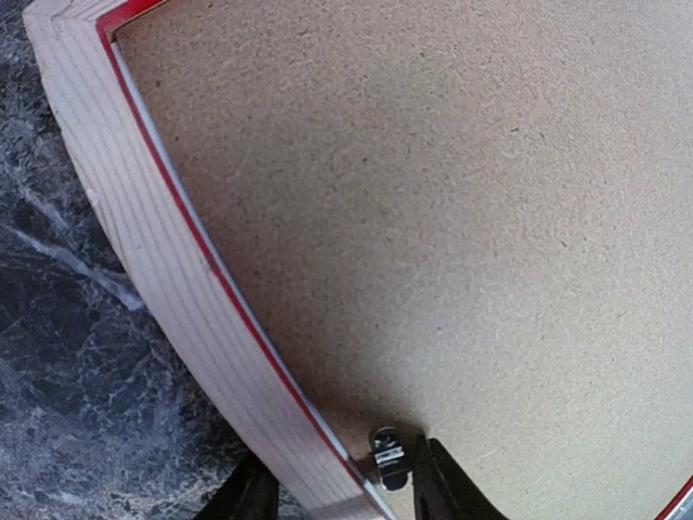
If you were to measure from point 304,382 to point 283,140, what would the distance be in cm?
5.8

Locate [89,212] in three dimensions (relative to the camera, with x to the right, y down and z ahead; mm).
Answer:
(-60, -12, 76)

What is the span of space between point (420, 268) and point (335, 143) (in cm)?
3.6

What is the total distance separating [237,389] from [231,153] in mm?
53

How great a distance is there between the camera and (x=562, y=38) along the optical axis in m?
0.084

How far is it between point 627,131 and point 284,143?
11.3 cm

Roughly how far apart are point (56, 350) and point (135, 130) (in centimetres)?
6.4

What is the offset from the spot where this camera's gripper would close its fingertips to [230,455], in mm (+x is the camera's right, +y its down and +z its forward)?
(-34, 3, 3)

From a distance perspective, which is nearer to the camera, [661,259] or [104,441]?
[104,441]

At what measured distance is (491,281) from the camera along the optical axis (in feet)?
0.301

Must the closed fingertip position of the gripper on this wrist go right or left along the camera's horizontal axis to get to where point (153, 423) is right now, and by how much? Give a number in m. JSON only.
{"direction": "left", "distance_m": 0.054}

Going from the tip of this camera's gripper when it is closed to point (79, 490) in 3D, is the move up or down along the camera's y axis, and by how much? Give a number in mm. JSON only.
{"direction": "down", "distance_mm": 23}

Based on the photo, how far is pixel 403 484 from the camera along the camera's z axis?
0.313 feet

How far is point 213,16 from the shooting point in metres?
0.070

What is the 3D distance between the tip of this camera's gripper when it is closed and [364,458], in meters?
0.007

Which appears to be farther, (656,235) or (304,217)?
(656,235)

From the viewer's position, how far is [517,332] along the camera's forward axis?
96 mm

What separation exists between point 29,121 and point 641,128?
18.9cm

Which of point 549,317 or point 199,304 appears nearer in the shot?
point 199,304

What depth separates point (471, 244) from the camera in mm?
89

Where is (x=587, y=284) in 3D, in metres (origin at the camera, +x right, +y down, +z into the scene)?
(0.079, 0.007, 0.099)

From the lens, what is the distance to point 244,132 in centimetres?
7.7

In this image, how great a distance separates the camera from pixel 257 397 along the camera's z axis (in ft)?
0.260

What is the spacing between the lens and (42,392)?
0.080 m

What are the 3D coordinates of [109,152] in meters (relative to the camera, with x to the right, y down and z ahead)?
(-0.047, -0.023, 0.065)
